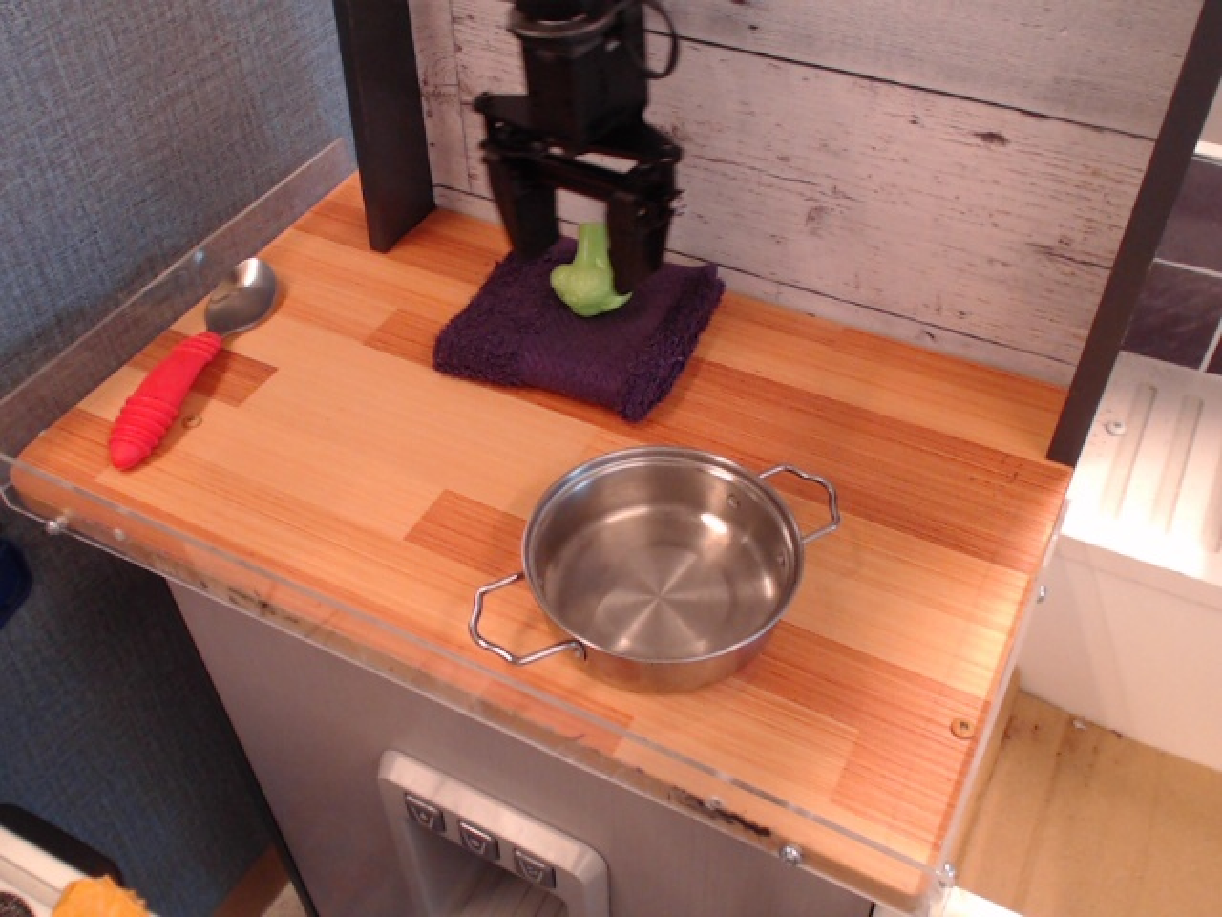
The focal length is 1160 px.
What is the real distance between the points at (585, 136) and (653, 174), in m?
0.031
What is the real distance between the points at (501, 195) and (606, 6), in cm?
9.4
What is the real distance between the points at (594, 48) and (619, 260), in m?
0.083
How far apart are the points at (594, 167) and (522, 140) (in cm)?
3.8
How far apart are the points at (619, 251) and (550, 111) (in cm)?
6.1
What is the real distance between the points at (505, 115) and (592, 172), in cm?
4.4
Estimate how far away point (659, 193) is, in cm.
45.6
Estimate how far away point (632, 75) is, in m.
0.465
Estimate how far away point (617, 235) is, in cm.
46.7
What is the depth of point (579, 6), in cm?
42.3
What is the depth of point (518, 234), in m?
0.507
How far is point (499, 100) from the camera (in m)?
0.490
